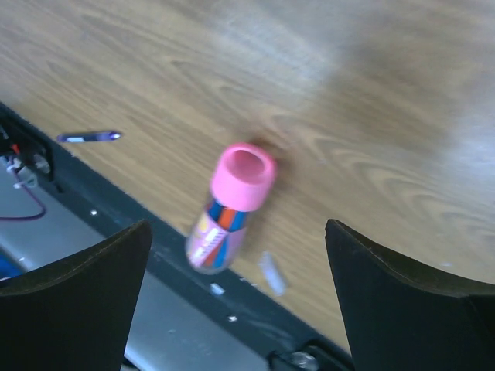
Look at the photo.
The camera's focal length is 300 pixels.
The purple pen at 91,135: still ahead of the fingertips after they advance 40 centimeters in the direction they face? No.
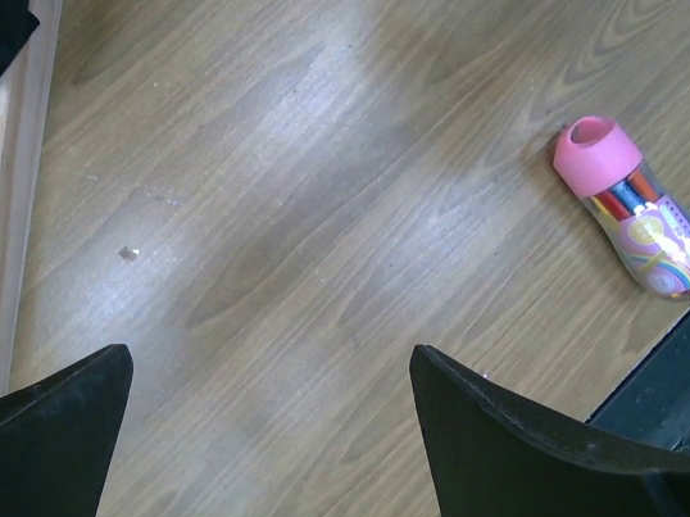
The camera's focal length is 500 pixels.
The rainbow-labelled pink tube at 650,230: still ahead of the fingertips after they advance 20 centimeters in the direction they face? No.
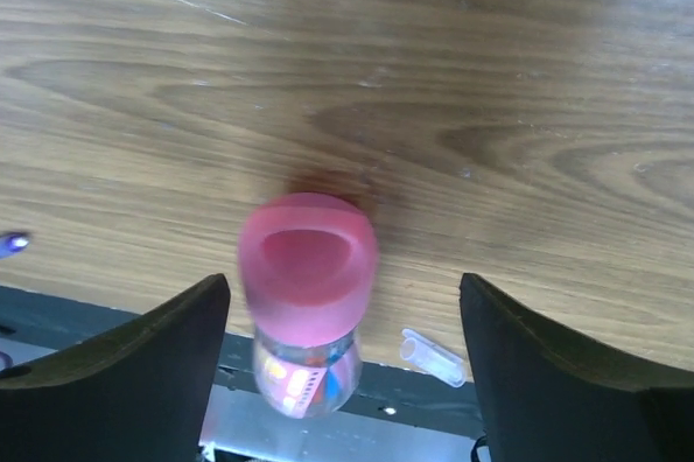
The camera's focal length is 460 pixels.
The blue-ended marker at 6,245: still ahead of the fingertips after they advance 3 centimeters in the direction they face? Yes.
